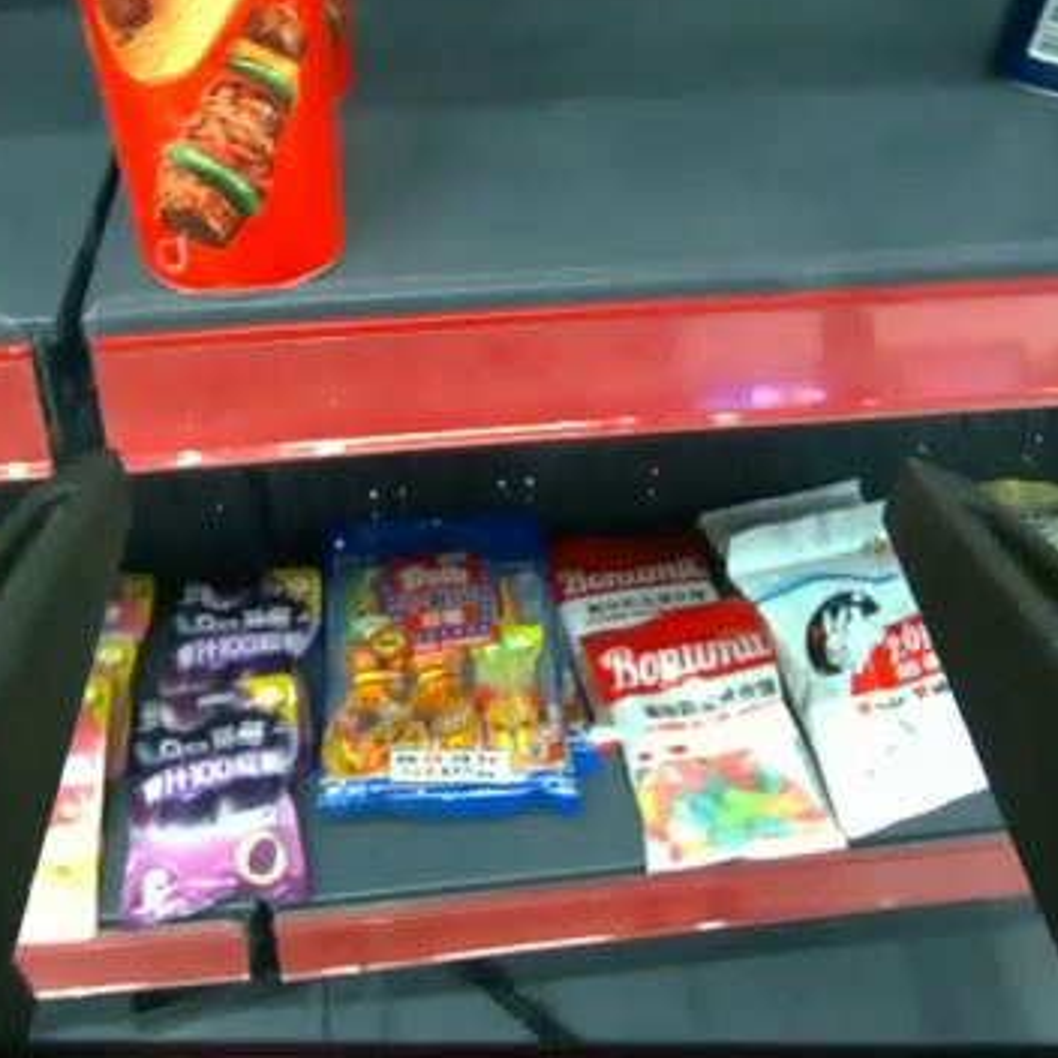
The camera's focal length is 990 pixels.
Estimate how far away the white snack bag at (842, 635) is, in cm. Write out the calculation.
Physical span ≈ 20.8 cm
Endpoints: (798, 520), (911, 815)
Apparent span = √((911 - 798)² + (815 - 520)²) = 316 px
Depth = focal length × physical span / apparent span = 990 × 20.8 / 316 = 65.2 cm
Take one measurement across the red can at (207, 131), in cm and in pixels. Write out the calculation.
Physical span ≈ 6.0 cm
Endpoints: (116, 134), (338, 129)
Apparent span = √((338 - 116)² + (134 - 129)²) = 222 px
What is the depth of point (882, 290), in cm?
29.7
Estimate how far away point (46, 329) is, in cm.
28.8
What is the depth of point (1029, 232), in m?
0.310
